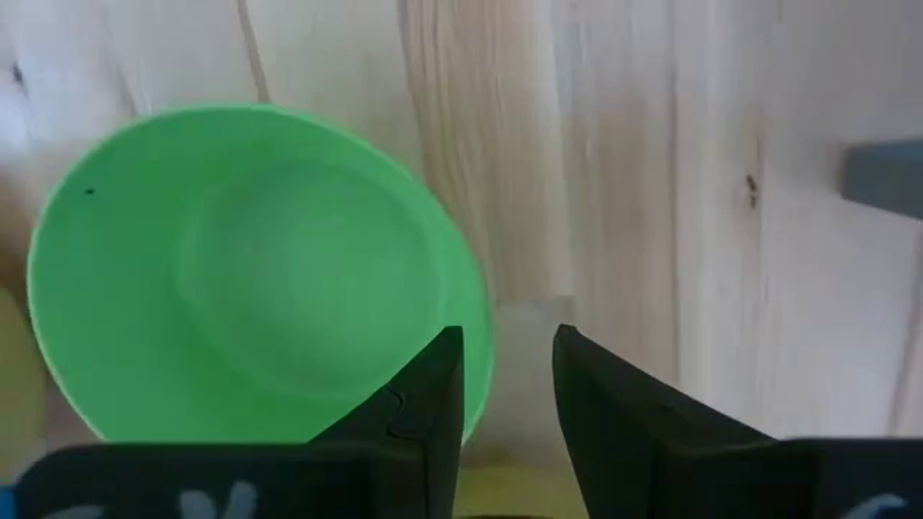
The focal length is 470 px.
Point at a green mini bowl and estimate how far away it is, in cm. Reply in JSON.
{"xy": [245, 274], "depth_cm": 16.7}
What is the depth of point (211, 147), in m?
0.139
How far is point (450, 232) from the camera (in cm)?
14.5
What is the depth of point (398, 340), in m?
0.175
